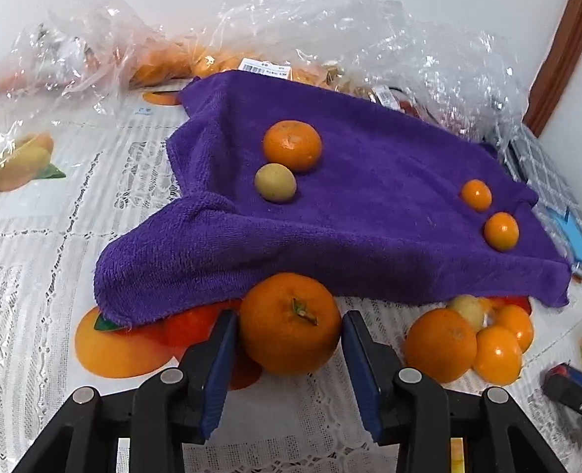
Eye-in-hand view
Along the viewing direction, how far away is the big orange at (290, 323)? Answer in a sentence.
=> The camera sees the big orange at (290, 323) at a depth of 0.102 m.
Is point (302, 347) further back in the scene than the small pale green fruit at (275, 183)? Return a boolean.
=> false
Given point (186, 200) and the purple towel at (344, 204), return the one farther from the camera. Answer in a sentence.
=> Of the two, point (186, 200) and the purple towel at (344, 204), the farther is the purple towel at (344, 204).
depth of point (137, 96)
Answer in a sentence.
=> Measured from the camera, point (137, 96) is 0.251 m away.
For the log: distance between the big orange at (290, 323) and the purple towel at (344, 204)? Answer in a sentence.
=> The segment joining the big orange at (290, 323) and the purple towel at (344, 204) has a length of 0.126 m.
